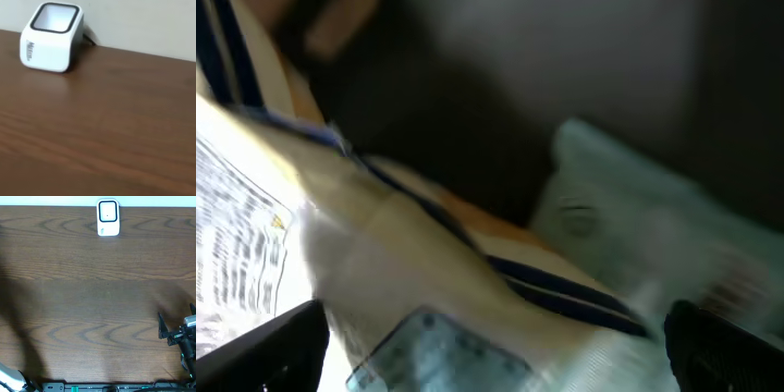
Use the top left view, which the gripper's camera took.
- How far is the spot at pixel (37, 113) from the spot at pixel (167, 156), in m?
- Roughly 0.180 metres
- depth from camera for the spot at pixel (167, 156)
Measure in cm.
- Roughly 35.3 centimetres
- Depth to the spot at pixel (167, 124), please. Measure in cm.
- Roughly 40.6 centimetres
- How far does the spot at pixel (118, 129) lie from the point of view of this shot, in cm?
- Roughly 39.1 centimetres
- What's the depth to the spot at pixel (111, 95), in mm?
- Roughly 463 millimetres
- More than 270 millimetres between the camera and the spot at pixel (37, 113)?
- Yes
